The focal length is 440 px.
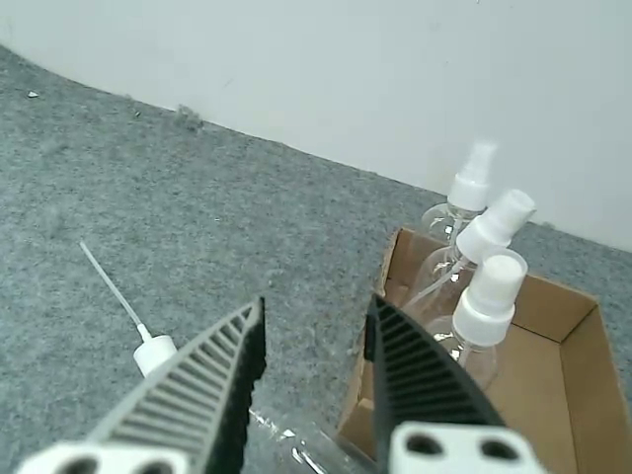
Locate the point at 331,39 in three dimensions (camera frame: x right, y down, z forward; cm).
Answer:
(1.5, -18.0, 40.5)

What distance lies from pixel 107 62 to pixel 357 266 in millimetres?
334

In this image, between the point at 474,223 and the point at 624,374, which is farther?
the point at 624,374

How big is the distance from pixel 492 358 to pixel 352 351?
117 millimetres

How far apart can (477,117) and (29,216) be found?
0.390 meters

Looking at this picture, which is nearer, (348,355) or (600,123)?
(348,355)

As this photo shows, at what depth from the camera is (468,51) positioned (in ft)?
1.279

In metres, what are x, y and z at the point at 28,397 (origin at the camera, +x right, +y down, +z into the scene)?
(-0.153, 0.085, 0.238)

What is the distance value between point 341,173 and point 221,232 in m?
0.160

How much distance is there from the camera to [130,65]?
0.457 metres

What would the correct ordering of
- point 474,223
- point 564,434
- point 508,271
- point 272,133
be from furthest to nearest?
point 272,133
point 564,434
point 474,223
point 508,271

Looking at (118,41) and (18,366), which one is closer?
(18,366)

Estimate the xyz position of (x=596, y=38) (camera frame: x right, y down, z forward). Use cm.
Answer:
(23.2, -16.4, 36.4)

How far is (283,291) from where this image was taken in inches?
13.02

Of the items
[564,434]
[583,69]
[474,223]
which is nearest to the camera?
[474,223]

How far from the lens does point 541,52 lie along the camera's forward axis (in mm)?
379

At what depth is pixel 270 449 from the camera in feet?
0.808

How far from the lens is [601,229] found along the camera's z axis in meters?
0.472

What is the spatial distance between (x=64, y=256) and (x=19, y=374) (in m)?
0.091

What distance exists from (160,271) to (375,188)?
23.6 centimetres

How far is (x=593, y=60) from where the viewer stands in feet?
1.230

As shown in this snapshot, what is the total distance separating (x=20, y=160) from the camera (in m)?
0.371

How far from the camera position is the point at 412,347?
0.340ft
